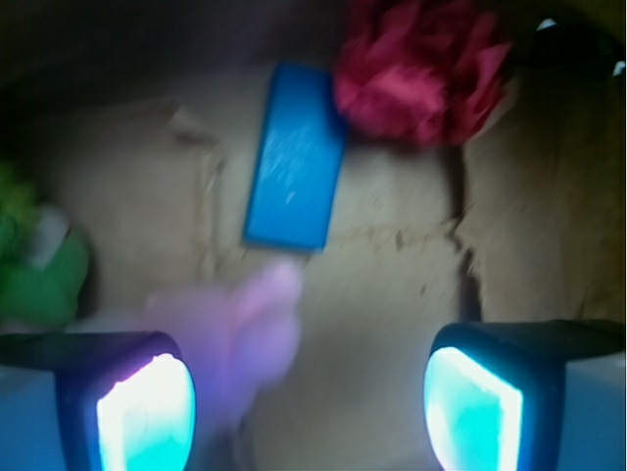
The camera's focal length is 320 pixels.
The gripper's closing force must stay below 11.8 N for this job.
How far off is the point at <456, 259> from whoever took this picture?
0.142 m
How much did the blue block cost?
The photo can't tell me its price.
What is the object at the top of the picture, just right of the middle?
It is a crumpled, ruffled red ball that looks like paper or fabric.
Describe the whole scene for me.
Several colourful items lie on a worn brown surface that looks like cardboard, including a blue block, a crumpled red item, a blurry pink object and something green at the left edge. Two gripper fingers with glowing cyan areas reach in from the bottom corners. The lighting is dim and parts of the picture are blurry.
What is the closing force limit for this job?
Below 11.8 N.
